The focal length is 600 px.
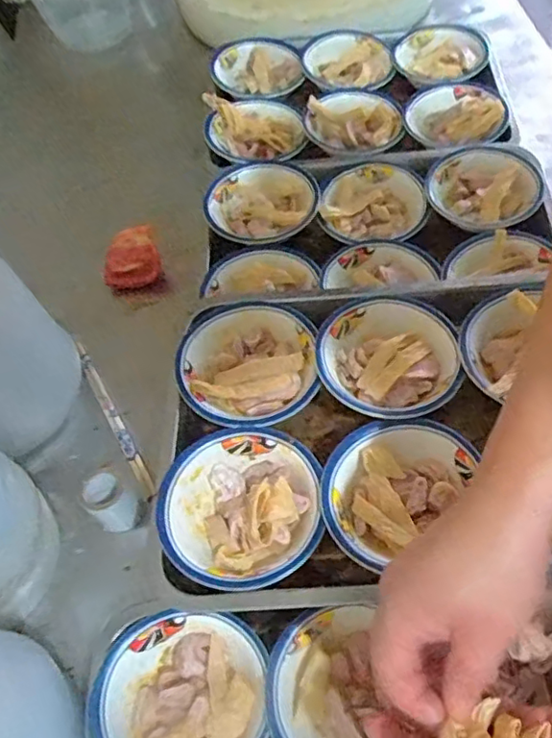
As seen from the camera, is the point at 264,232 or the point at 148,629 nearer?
the point at 148,629

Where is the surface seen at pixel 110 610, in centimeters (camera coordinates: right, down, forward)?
(-13.8, 20.6, 50.6)

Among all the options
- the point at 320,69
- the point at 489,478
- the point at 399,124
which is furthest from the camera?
the point at 320,69

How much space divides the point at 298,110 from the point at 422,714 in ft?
2.356

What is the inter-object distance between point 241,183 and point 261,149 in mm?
88

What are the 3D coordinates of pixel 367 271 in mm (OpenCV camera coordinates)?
(98, -101, 631)

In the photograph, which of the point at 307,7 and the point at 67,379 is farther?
the point at 307,7

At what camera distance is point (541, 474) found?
28.8 cm

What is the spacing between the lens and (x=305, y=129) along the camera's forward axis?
0.773 meters

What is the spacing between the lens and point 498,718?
11.73 inches

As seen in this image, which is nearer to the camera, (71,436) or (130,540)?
(130,540)

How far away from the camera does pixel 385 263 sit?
2.053ft

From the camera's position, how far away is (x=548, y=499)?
0.933 feet

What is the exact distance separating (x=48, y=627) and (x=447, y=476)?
1.153ft

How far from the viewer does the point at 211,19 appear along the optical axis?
886 millimetres

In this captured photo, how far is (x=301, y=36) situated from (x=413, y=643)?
0.828 m

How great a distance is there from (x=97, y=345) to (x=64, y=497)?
0.189m

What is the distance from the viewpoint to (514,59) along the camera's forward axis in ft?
2.814

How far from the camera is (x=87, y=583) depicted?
20.59 inches

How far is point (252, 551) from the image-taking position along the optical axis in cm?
45.0

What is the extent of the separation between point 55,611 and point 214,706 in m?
0.172

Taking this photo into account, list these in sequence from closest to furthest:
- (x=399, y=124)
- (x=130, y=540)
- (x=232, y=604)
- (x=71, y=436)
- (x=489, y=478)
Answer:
1. (x=489, y=478)
2. (x=232, y=604)
3. (x=130, y=540)
4. (x=71, y=436)
5. (x=399, y=124)

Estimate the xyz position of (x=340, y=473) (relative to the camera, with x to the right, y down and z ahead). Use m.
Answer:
(0.052, 0.083, 0.461)
